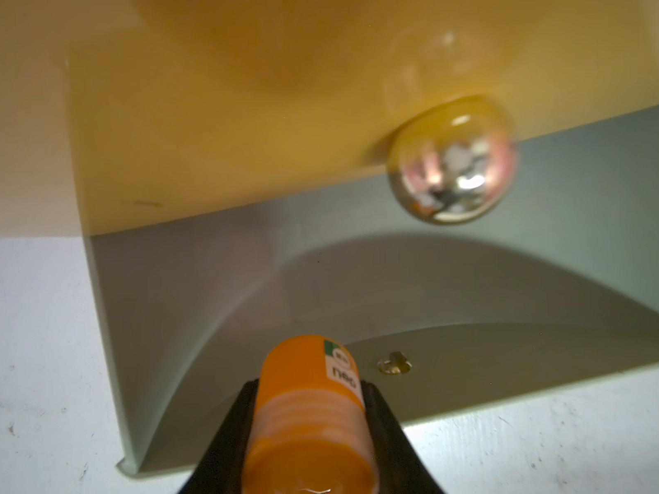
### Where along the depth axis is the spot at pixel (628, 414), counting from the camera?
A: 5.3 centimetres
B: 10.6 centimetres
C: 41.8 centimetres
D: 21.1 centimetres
D: 21.1 centimetres

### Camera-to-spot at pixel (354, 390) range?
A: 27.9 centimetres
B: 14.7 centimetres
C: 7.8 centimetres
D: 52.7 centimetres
C: 7.8 centimetres

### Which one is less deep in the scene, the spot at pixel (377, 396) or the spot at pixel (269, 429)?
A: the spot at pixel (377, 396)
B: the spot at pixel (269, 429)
B: the spot at pixel (269, 429)

